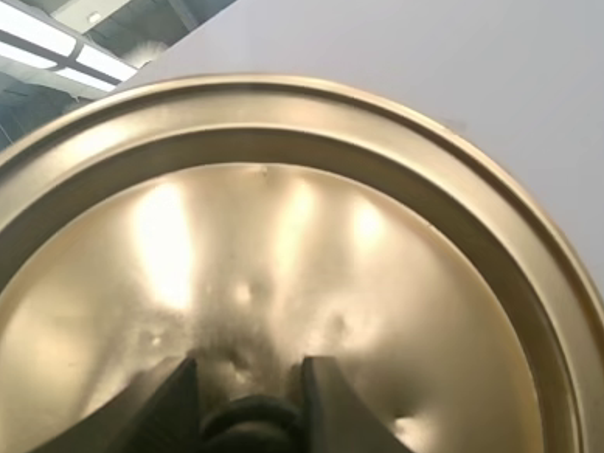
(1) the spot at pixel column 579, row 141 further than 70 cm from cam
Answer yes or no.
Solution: No.
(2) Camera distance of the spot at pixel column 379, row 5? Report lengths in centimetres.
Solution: About 50 cm.
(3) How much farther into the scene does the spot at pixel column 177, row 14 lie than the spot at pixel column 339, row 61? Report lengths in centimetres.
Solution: About 250 cm.
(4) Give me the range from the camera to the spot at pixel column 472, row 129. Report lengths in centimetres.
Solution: About 44 cm.
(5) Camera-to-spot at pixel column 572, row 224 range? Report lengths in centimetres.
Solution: About 40 cm.
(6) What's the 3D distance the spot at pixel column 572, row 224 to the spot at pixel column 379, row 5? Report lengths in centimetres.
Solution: About 24 cm.
